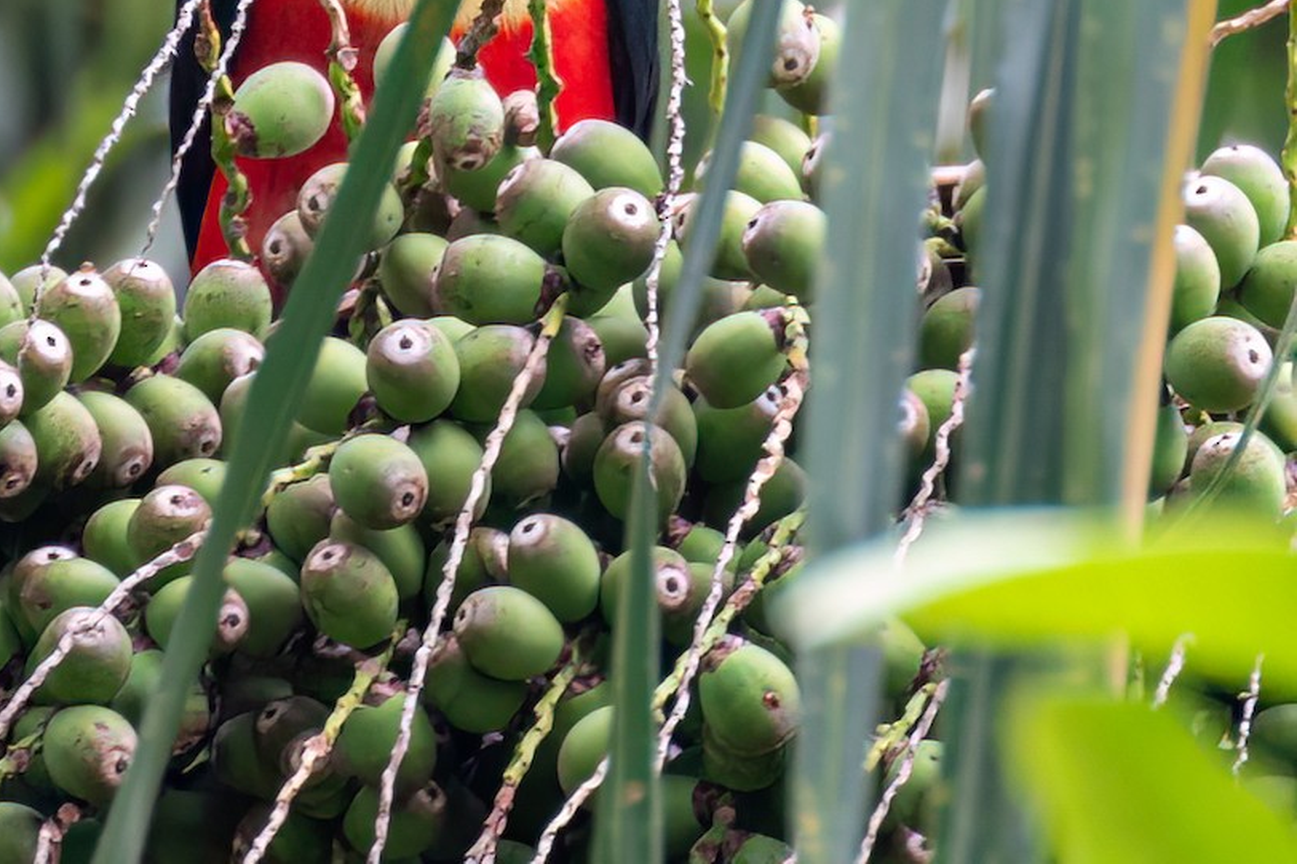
Range to the unripe palm fruit at pixel x=139, y=310? [centimeters] -> 58.6
